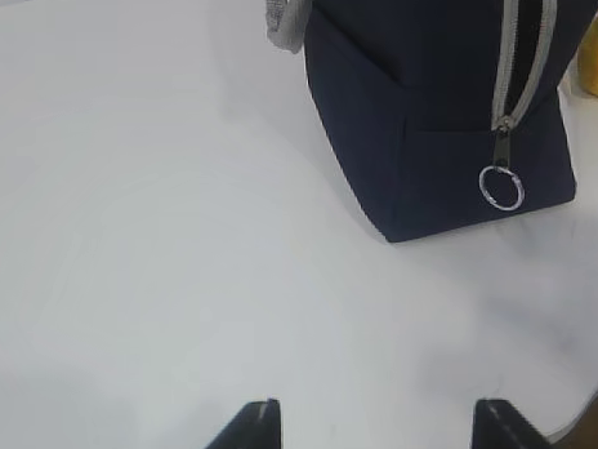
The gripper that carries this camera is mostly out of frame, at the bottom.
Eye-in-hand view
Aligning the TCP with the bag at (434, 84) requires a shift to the right.
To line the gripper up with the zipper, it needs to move 7.6 cm to the right.
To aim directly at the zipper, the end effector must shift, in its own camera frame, up.
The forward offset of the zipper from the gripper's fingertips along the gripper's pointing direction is 27.4 cm.
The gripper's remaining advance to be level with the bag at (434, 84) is 25.8 cm.
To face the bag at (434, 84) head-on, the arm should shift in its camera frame up.
